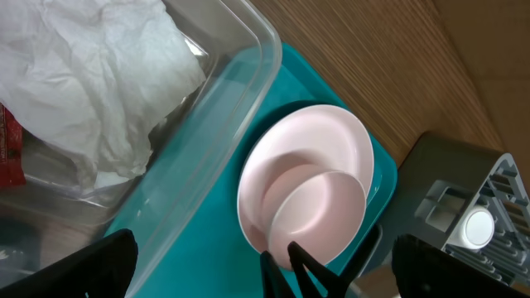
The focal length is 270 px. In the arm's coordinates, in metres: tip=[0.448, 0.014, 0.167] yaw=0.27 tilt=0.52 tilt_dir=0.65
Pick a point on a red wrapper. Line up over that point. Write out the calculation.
Red wrapper: pixel (17, 179)
Spot straight below the gripper: (176, 143)
Offset right in the image: about -0.100 m
Offset up in the image: about -0.004 m
Image right, in the arm's axes = (cos(yaw), sin(yaw)) = (cos(0.27), sin(0.27)) = (0.964, 0.267)
Image up, in the arm's axes = (-sin(yaw), cos(yaw)) = (-0.267, 0.964)
Move = offset right * image right + offset up * image up = -0.100 * (0.964, 0.267) + (-0.004) * (-0.267, 0.964) = (-0.095, -0.031) m
Goal = tip + move = (0.448, 0.014) + (-0.095, -0.031) = (0.353, -0.017) m
Length of the move = sqrt((-0.095)^2 + (-0.031)^2) = 0.100 m
Lined up before the move (within 0.02 m)? 0.100 >= 0.02, so no
